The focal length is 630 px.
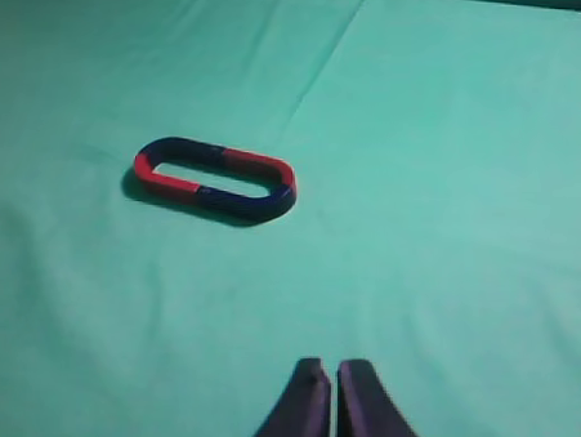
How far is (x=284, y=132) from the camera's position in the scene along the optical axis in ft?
2.13

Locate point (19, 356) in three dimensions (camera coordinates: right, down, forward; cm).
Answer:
(-21.1, 10.8, 51.5)

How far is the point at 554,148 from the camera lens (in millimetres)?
574

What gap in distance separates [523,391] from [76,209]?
0.43m

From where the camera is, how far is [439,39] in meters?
0.71

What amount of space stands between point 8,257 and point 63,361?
0.459 feet

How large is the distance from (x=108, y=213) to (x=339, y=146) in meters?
0.23

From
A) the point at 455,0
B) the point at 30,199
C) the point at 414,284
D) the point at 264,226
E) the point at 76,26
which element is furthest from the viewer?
the point at 76,26

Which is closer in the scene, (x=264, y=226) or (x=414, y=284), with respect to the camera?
(x=414, y=284)

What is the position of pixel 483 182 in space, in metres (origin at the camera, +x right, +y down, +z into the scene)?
(0.175, -0.033, 0.561)

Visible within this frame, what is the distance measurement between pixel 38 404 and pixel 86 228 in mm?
176

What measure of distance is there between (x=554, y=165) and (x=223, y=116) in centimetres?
34.1

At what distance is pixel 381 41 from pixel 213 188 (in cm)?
28.3

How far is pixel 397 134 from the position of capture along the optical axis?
619 mm

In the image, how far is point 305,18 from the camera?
2.567 feet

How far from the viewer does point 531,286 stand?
0.48 metres

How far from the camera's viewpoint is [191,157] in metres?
0.64

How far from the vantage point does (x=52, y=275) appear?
0.57 m

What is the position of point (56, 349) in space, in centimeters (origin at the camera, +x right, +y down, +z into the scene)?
(-18.3, 10.3, 51.3)

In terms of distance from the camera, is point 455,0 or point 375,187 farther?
point 455,0

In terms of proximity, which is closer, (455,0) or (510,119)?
(510,119)

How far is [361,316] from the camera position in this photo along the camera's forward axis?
19.30 inches

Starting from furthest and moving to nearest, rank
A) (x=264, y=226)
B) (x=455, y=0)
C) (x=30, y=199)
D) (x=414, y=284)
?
(x=455, y=0)
(x=30, y=199)
(x=264, y=226)
(x=414, y=284)
